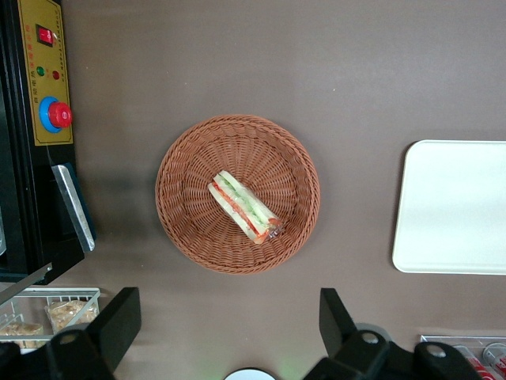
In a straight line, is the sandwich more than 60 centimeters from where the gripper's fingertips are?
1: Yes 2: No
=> 2
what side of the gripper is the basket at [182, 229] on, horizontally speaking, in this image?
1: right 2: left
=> 2
